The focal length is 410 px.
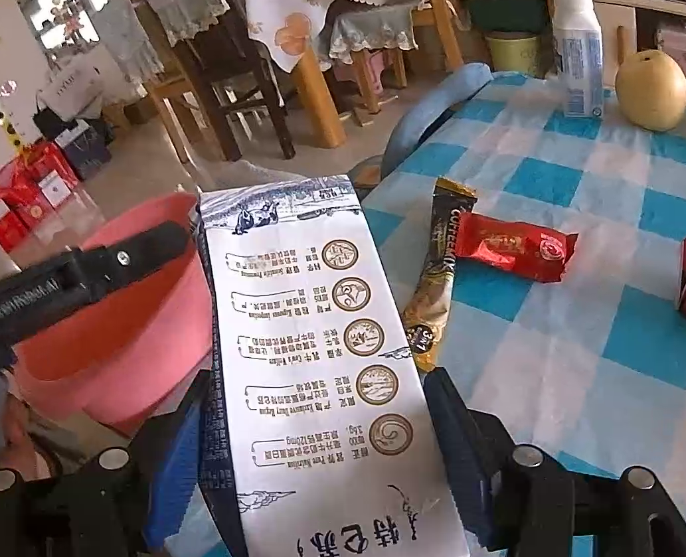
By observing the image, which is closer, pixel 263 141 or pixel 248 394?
pixel 248 394

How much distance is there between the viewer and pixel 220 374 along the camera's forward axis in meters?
0.11

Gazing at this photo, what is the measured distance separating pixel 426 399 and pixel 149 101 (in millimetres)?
3727

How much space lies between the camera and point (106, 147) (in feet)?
8.67

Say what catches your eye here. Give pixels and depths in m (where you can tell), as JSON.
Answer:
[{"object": "white bottle", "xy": [580, 54], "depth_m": 0.297}, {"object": "white milk carton", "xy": [324, 380], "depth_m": 0.108}, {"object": "red wrapper", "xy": [516, 247], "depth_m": 0.223}, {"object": "coffee stick", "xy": [433, 273], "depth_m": 0.246}, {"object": "basin", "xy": [111, 346]}]

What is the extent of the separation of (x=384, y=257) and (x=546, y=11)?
1339 mm

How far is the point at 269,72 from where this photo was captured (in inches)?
50.50

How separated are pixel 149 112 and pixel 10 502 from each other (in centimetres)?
373.1

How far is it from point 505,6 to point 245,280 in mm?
1515

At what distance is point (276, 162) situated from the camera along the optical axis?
1.50 m

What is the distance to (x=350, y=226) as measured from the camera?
0.13 metres

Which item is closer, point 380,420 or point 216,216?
point 380,420

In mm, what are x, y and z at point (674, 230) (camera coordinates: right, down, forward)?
(234, -33, 217)

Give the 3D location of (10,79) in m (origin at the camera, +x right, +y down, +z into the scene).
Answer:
(-2.449, -1.479, 2.009)

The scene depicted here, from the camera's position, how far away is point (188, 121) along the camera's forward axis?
2017 mm

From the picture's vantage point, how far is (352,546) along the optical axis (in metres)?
0.09

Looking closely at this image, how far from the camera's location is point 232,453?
0.313ft

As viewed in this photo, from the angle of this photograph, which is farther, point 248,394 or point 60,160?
point 60,160
